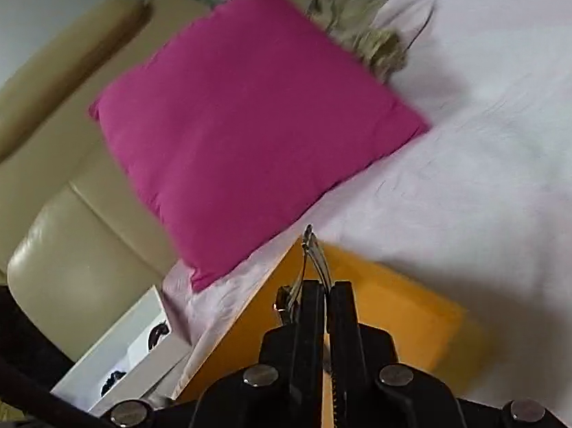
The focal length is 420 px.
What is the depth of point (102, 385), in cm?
53.4
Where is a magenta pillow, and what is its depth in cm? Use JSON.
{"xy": [250, 114], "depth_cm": 54.1}
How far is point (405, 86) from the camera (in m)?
0.647
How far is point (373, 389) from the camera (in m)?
0.083
